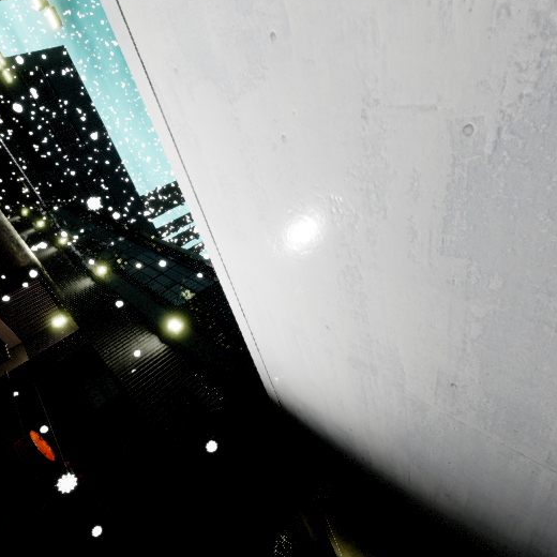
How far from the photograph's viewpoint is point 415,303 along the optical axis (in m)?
1.99

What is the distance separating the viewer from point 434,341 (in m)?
2.04

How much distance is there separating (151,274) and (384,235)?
1142cm

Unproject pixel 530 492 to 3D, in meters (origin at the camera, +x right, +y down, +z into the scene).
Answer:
(1.62, 1.37, 2.11)

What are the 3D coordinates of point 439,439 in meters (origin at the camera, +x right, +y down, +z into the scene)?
(1.23, 1.23, 2.54)

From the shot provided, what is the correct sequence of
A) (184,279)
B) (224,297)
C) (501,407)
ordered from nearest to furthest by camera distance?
(501,407)
(224,297)
(184,279)

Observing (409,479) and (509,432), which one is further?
(409,479)

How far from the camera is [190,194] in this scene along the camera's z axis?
3374mm

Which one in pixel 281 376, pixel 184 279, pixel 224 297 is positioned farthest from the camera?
pixel 184 279

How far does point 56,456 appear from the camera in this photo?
6.34 meters

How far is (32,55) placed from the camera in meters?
28.1

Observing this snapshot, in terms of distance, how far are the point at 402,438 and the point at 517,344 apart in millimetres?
1700

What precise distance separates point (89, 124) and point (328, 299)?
36.8 m

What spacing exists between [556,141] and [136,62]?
290cm

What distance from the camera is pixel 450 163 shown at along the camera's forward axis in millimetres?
1434

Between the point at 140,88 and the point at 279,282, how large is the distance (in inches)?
78.7

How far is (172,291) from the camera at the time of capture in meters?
10.7

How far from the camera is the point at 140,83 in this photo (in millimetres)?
2916

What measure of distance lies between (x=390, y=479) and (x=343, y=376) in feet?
4.87

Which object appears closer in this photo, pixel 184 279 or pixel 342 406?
pixel 342 406

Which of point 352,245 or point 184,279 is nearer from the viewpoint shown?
point 352,245

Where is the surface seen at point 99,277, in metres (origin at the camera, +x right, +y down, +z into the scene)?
(-6.58, 0.01, 12.71)

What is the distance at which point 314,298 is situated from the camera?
109 inches
